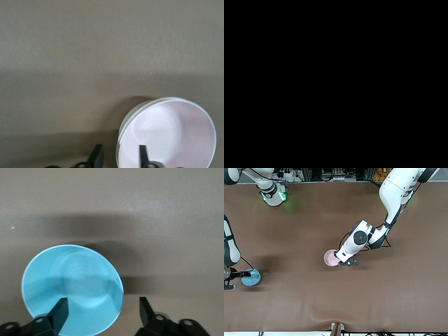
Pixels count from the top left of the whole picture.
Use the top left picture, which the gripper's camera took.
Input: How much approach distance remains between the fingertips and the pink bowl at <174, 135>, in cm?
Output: 5 centimeters
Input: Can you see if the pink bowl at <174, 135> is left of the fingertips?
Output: nope
